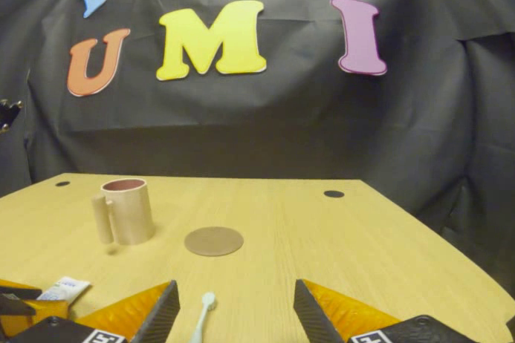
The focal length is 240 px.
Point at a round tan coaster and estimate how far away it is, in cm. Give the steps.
Position in the image: (216, 240)
Opposite edges: (184, 241), (243, 241)
Apparent span = 243 - 184 = 59 px
Actual span: about 8.9 cm
Depth = focal length * actual span / apparent span = 240 * 8.9 / 59 = 36.2 cm
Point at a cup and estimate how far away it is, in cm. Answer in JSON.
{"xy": [120, 204], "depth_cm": 30.5}
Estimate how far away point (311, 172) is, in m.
0.672
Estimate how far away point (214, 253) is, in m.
0.309
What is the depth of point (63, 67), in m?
0.747
